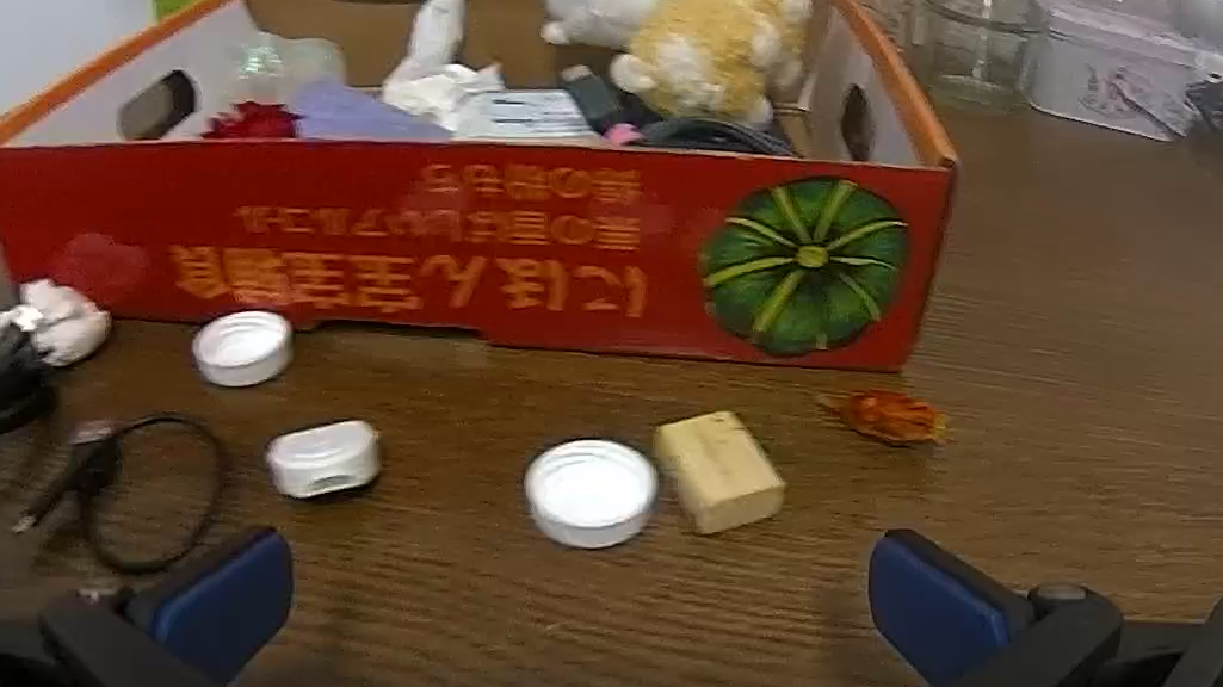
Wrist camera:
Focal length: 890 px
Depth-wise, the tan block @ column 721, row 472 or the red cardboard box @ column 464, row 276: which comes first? I'd say the tan block.
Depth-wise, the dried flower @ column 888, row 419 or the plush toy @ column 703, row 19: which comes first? I'd say the dried flower.
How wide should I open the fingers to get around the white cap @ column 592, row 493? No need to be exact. 0.03 metres or so.
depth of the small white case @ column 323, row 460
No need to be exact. About 0.21 metres from the camera.
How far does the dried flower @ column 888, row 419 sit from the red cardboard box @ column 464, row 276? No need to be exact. My estimate is 0.13 metres.
